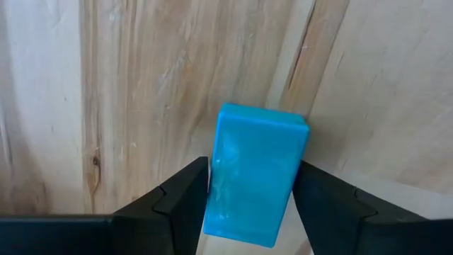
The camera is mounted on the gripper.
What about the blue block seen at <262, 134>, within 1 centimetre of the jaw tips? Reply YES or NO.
NO
